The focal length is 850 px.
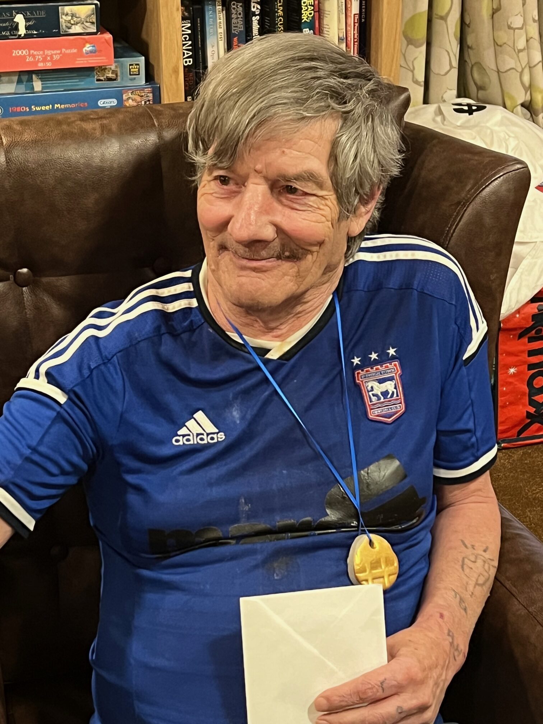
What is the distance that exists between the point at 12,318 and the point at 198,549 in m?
0.44

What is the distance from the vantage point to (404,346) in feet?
3.80

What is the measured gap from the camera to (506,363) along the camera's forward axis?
7.44 feet

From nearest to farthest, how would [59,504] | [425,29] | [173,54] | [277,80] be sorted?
[277,80] → [59,504] → [173,54] → [425,29]

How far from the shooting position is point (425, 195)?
130 cm

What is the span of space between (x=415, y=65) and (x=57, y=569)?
61.4 inches

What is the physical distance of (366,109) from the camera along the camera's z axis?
1.09 meters

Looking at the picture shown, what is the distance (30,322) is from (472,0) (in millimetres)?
1546

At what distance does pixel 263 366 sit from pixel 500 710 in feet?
1.84

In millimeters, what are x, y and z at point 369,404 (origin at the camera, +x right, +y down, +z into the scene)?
(130, 57, 1132)

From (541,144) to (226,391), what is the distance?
4.49ft

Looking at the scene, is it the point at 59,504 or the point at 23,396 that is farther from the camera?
the point at 59,504

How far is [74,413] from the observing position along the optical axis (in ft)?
3.45

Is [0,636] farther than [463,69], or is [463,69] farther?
[463,69]

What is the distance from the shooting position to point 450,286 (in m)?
1.19

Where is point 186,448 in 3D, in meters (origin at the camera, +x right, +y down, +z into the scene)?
(-0.11, 0.11, 1.09)

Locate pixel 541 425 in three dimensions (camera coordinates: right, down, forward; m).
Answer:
(0.77, 0.18, 2.42)

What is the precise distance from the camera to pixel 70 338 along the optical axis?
1098 mm

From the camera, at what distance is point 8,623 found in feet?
4.32

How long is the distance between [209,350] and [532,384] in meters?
1.44

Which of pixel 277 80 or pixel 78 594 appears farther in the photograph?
pixel 78 594

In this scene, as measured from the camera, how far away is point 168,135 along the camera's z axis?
1276 millimetres

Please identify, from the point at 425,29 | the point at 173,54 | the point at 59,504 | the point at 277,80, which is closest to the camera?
the point at 277,80
